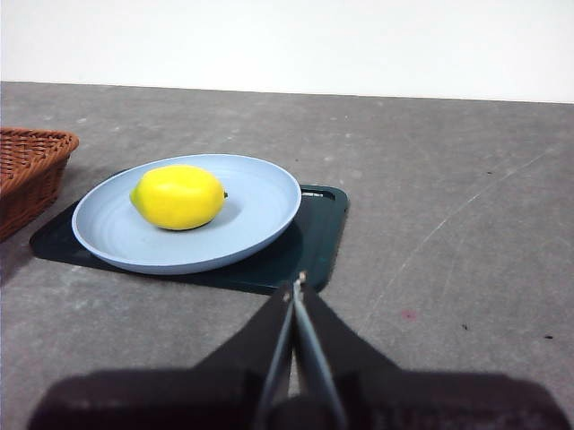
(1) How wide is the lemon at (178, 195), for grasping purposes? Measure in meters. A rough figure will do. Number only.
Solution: 0.06
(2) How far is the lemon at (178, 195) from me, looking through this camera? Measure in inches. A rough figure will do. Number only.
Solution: 13
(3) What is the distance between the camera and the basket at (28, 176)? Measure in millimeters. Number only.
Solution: 351
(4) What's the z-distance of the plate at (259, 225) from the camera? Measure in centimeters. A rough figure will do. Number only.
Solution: 36
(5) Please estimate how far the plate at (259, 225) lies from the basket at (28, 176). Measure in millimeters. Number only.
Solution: 204
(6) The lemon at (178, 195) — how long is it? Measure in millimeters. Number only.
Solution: 79
